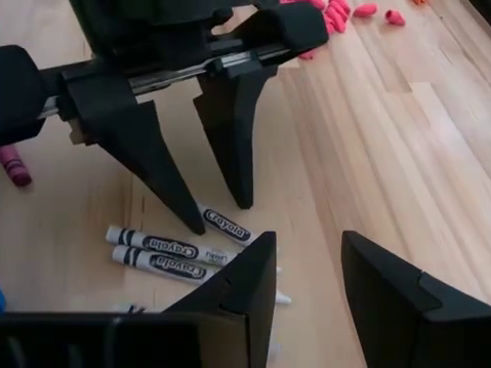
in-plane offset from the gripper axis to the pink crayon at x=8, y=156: 6.4 inches left, 0.3 inches up.
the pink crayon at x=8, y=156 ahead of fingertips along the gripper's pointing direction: 3.1 inches.
